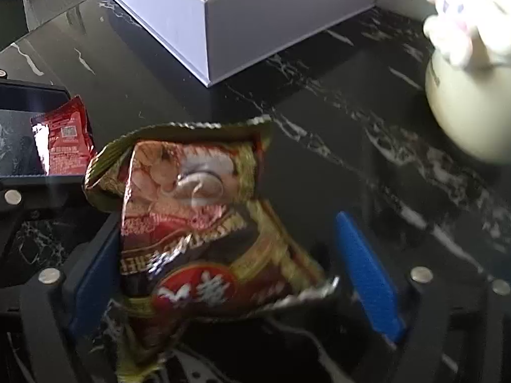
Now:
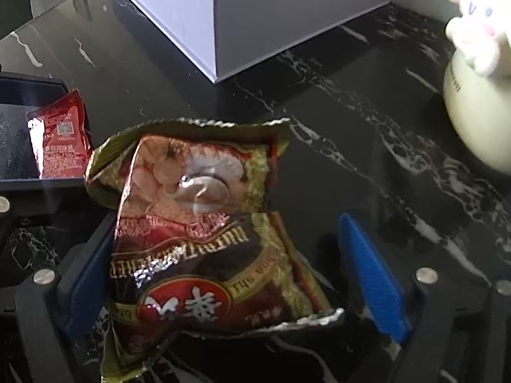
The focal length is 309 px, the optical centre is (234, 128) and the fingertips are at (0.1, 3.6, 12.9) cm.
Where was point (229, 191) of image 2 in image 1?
[223, 185]
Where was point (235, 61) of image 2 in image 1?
[226, 66]
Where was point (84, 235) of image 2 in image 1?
[87, 236]
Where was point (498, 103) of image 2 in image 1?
[475, 95]
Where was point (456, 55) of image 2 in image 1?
[435, 52]
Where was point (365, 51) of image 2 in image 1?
[352, 54]
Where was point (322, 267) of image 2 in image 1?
[317, 257]
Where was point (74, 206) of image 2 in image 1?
[80, 202]
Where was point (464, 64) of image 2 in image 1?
[441, 59]
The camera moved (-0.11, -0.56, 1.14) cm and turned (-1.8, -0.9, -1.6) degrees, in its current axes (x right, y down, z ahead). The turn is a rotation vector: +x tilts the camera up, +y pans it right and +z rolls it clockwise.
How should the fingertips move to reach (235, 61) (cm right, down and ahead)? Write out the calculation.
In image 1: (226, 66)
Lens distortion: small
Corrected for the turn = (226, 66) rotated by (1.8, 0.9, 1.6) degrees = (233, 56)
Parallax in y = 56 - 61 = -5 px, too small to triangulate
Depth by eye ≈ 17.3 cm
Right of the camera = (x - centre x) · depth / focal length = (235 - 234) · 17.3 / 309 = 0.1 cm
Down from the camera = (y - centre y) · depth / focal length = (61 - 128) · 17.3 / 309 = -3.8 cm
From the fingertips = (right, down, depth) - fingertips = (0.1, -3.8, 17.3) - (0.1, 3.6, 12.9) = (0.0, -7.4, 4.4) cm
Would the fingertips close on that exact spot? no
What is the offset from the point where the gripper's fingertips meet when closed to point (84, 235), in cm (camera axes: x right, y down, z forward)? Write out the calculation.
In image 1: (87, 236)
Lens distortion: too large to triangulate
Depth by eye ≈ 12.1 cm
Right of the camera ≈ -6.7 cm
Down from the camera ≈ 4.8 cm
From the fingertips = (right, down, depth) - fingertips = (-6.7, 4.8, 12.1) - (0.1, 3.6, 12.9) = (-6.8, 1.2, -0.8) cm
Would the fingertips close on that exact spot? no
